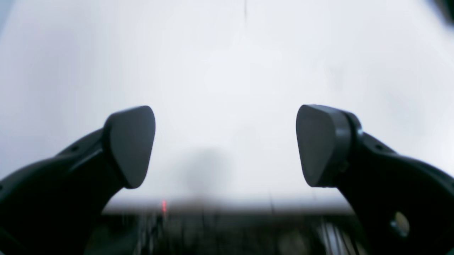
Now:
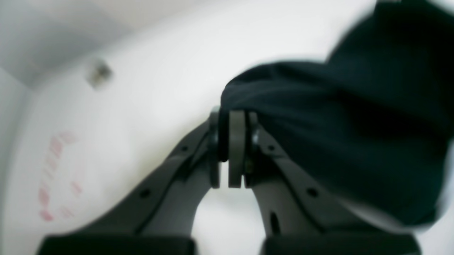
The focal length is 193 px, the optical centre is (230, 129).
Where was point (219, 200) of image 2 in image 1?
out of view
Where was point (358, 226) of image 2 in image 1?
on the gripper
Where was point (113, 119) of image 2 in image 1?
out of view
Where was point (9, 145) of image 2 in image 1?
out of view
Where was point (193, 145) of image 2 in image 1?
on the gripper
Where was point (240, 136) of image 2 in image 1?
moved
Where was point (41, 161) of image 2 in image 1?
out of view
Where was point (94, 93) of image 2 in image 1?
out of view
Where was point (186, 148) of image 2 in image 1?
on the gripper
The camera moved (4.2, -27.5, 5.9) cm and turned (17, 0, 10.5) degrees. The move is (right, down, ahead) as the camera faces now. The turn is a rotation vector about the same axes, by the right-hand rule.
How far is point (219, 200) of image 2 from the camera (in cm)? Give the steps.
In image 1: out of view, so can't triangulate
Depth by eye ≈ 24.4 cm
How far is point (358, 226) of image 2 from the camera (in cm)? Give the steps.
In image 1: it moves with the camera, so can't triangulate
Depth by eye ≈ 4.9 cm
